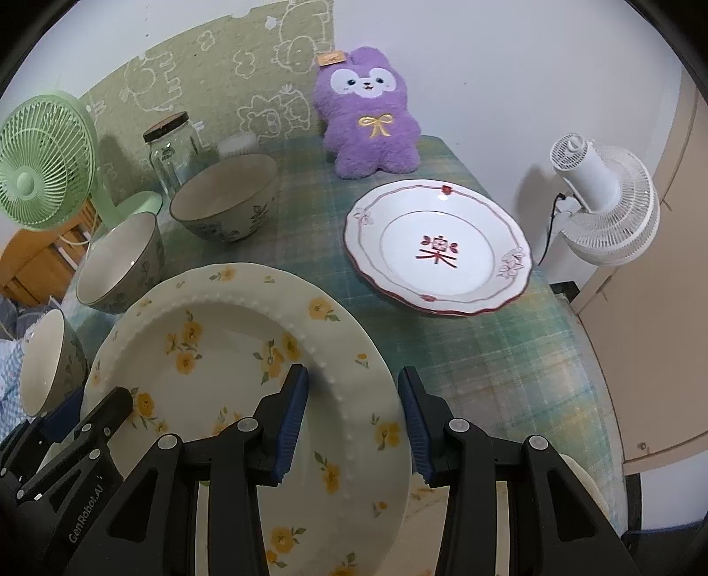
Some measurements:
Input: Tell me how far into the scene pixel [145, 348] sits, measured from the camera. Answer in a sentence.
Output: Relative to the camera, pixel [145, 348] sits at a depth of 13.4 cm.
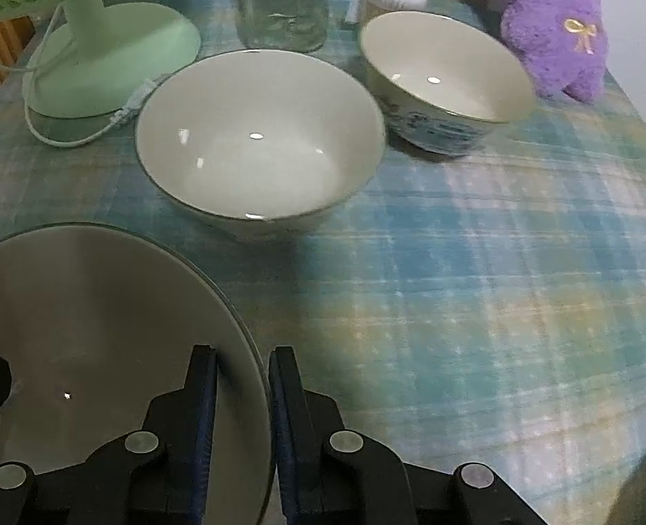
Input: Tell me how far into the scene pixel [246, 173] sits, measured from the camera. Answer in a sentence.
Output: Relative to the camera, pixel [246, 173] sits at a depth of 25.0 cm.
